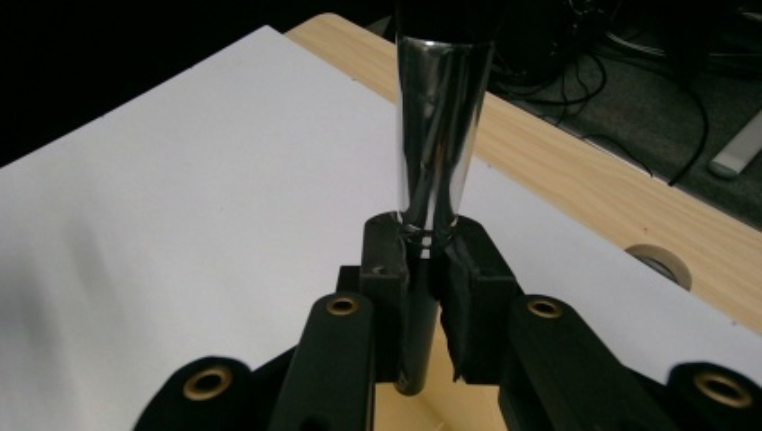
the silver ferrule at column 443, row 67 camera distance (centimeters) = 7
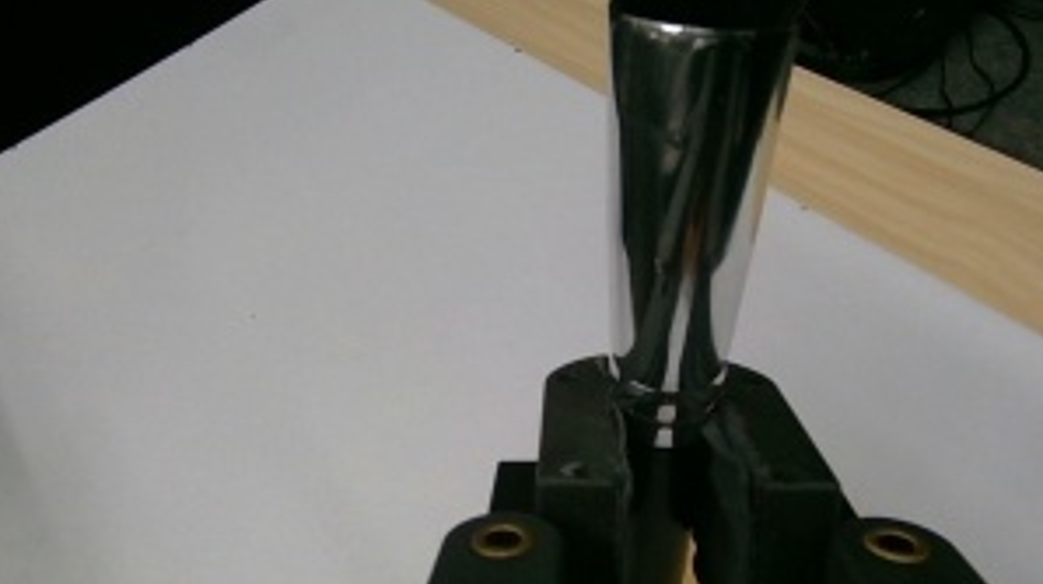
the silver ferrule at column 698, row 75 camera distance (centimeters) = 7
